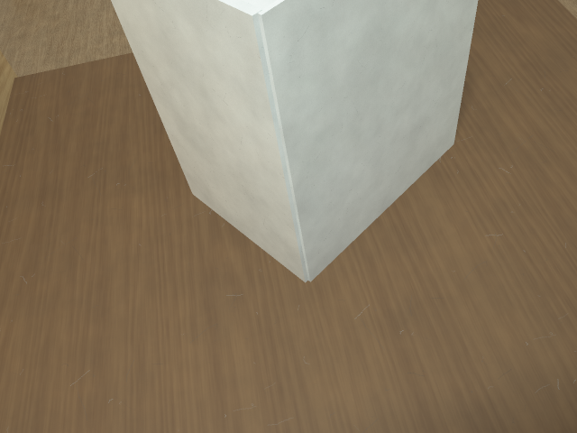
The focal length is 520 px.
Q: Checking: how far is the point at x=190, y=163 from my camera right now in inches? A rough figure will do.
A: 23
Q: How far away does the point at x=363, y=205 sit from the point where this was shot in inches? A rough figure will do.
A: 21
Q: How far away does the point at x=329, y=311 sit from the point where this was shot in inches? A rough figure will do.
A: 21
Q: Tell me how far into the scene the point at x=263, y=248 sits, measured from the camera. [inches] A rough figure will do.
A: 23
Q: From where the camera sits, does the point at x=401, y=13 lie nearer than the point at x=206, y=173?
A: yes
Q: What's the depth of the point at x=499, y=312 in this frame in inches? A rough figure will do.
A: 20
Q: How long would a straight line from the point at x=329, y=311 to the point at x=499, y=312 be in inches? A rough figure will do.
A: 6
